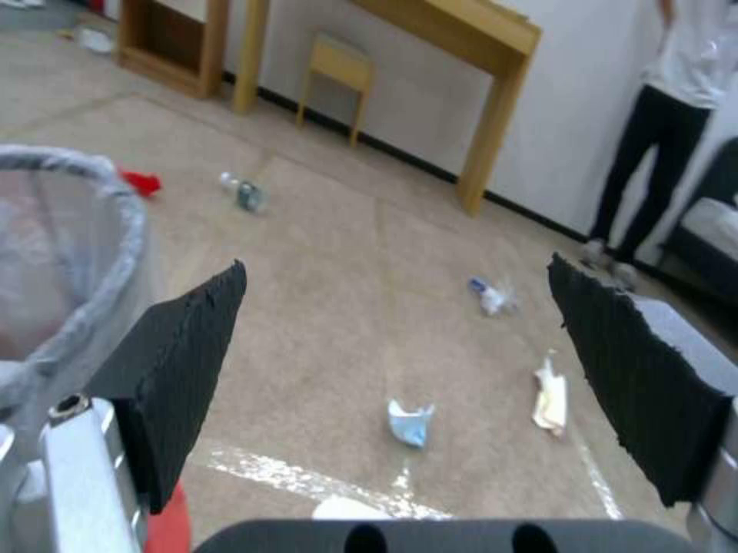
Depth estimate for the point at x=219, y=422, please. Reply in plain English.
Approximately 0.67 meters.
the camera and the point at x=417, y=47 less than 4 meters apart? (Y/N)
Y
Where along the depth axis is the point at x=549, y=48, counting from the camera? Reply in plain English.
2.24 meters.
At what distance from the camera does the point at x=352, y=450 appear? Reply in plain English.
That's 0.73 meters.
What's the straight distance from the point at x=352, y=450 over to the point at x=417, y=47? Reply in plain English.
Somewhere around 2.04 meters.
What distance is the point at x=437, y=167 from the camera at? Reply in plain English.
I'd say 2.49 meters.
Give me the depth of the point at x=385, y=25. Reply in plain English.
Its depth is about 2.22 meters.
